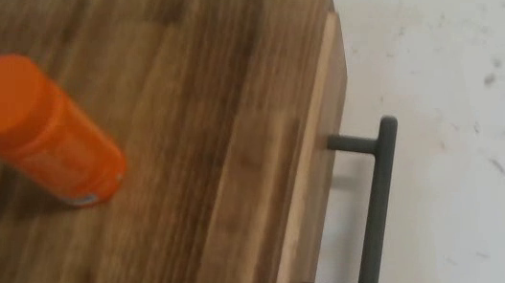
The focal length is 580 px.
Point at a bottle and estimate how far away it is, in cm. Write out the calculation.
Location: (58, 130)
Opposite edges: (16, 168), (76, 104)
Size in the image = √((76 - 16)² + (168 - 104)²) = 88 px
Real size ≈ 5.1 cm
Distance = focal length × real size / size in the image = 580 × 5.1 / 88 = 33.6 cm
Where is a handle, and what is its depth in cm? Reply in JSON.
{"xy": [373, 225], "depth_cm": 44.7}
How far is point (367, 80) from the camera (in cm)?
57.8
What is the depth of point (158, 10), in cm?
47.0
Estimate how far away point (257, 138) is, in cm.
41.4
